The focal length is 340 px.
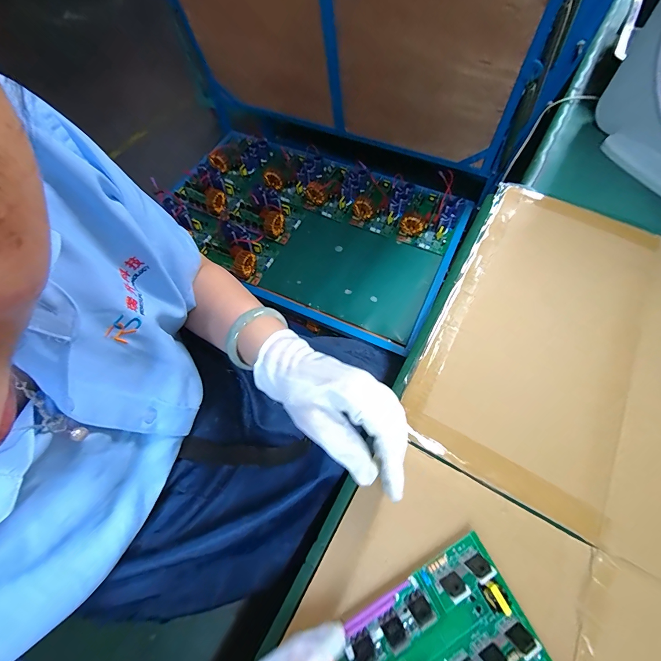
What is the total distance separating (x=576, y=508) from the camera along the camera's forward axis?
0.31 m

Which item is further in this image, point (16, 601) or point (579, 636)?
point (579, 636)

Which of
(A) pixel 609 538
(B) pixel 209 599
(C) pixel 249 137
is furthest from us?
(C) pixel 249 137

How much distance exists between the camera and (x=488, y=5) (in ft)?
1.83

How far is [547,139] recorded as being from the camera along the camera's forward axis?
1.859 ft

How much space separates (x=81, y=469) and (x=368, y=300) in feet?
2.29

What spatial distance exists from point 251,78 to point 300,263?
497mm

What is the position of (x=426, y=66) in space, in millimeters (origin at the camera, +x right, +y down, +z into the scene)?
(194, -530, 692)

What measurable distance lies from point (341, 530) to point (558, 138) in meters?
0.67

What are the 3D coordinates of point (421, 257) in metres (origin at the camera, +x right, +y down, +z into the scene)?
(0.244, -0.196, 0.922)

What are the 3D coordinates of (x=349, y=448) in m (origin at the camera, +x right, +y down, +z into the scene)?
(0.015, 0.092, 0.269)

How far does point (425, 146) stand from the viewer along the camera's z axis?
33.87 inches

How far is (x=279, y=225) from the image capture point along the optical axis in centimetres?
93.0

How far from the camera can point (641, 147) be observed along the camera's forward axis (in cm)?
50.5

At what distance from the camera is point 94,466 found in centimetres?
25.0

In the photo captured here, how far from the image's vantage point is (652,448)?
0.33 metres

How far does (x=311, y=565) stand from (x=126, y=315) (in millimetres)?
259

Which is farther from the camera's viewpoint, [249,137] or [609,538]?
[249,137]

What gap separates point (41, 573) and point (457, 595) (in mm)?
293

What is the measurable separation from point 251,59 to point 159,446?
941mm

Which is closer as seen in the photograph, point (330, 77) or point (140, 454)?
point (140, 454)

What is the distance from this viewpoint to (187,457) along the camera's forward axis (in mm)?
372

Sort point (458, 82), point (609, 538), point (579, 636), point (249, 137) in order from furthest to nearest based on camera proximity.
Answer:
1. point (249, 137)
2. point (458, 82)
3. point (609, 538)
4. point (579, 636)
